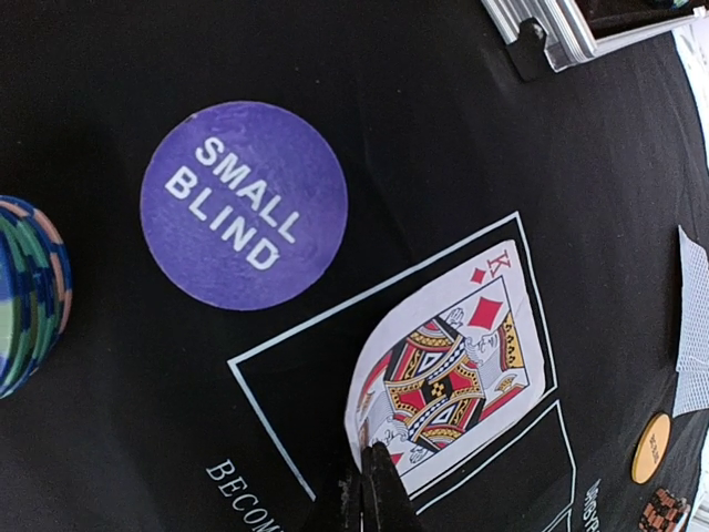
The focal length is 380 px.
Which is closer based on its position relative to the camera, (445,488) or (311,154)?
(311,154)

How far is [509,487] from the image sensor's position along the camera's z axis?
12.0 centimetres

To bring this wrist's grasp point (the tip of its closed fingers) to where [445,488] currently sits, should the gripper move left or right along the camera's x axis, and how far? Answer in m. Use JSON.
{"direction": "right", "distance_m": 0.028}

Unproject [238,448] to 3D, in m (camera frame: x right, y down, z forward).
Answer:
(-0.029, 0.046, 0.083)

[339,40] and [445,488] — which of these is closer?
[339,40]

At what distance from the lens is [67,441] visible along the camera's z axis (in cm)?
6.6

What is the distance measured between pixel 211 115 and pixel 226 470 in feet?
0.28

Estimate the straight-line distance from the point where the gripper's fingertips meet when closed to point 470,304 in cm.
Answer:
5.2

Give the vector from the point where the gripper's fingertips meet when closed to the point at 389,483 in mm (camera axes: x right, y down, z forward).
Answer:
(6, -6, -23)

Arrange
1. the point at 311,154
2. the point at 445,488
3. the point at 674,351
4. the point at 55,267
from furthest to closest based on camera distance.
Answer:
the point at 674,351, the point at 445,488, the point at 311,154, the point at 55,267

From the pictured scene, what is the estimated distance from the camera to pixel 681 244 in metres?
0.16

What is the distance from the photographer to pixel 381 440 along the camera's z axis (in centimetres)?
9.3

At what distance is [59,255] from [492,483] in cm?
14.9

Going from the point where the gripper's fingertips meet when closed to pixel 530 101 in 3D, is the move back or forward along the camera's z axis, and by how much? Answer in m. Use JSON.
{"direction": "forward", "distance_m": 0.020}

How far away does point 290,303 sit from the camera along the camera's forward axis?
3.41 inches

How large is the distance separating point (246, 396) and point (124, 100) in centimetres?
7.5

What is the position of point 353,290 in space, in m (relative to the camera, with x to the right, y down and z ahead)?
(-0.001, 0.007, 0.092)

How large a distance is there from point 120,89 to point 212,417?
0.08 metres

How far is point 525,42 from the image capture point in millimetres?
101

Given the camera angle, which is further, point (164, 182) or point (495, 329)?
point (495, 329)

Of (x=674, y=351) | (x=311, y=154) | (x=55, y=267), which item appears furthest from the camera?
(x=674, y=351)

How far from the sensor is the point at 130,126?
7.0cm

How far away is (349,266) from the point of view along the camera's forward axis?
0.300 ft

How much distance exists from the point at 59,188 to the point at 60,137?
1.2cm

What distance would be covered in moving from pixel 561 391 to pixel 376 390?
0.08 m

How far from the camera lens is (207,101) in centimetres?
7.7

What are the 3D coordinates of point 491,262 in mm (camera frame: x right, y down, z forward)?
(40, -1, 107)
